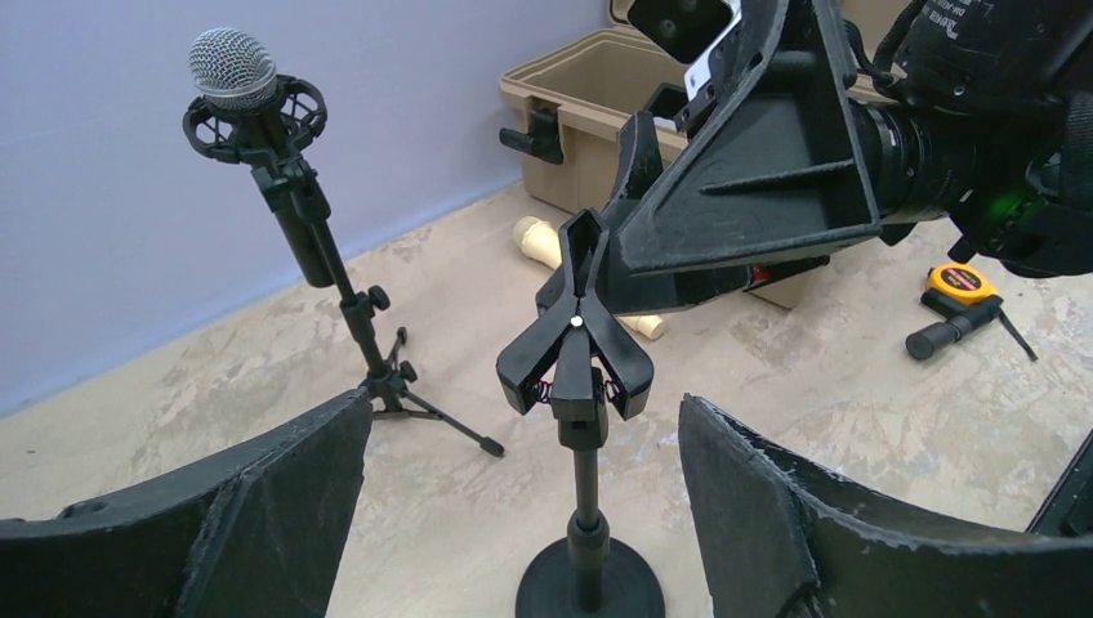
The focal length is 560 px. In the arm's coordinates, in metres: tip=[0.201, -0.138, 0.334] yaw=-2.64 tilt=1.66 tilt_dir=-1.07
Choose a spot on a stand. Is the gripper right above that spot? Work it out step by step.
Stand: at (589, 578)
Spot straight below the gripper: below the image
Gap right in the image ~ 0.015 m
Gap up in the image ~ 0.048 m
Image right, in the arm's axes = (cos(yaw), sin(yaw)) = (cos(-2.64), sin(-2.64)) = (-0.877, -0.481)
Image up, in the arm's axes = (-sin(yaw), cos(yaw)) = (0.481, -0.877)
Move = gap right * image right + gap up * image up = 0.015 * (-0.877, -0.481) + 0.048 * (0.481, -0.877) = (0.010, -0.049) m
New position = tip + move = (0.201, -0.138) + (0.010, -0.049) = (0.211, -0.187) m
Length of the move = sqrt(0.010**2 + (-0.049)**2) = 0.050 m
Lined up (within 0.02 m)? 0.050 >= 0.02, so no
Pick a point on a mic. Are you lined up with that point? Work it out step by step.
Mic: at (237, 108)
Spot straight below the gripper: below the image
Gap right in the image ~ -0.203 m
Gap up in the image ~ 0.266 m
Image right, in the arm's axes = (cos(yaw), sin(yaw)) = (cos(-2.64), sin(-2.64)) = (-0.877, -0.481)
Image up, in the arm's axes = (-sin(yaw), cos(yaw)) = (0.481, -0.877)
Move = gap right * image right + gap up * image up = -0.203 * (-0.877, -0.481) + 0.266 * (0.481, -0.877) = (0.306, -0.136) m
New position = tip + move = (0.201, -0.138) + (0.306, -0.136) = (0.507, -0.274) m
Length of the move = sqrt(0.306**2 + (-0.136)**2) = 0.335 m
Lined up (within 0.02 m)? 0.335 >= 0.02, so no
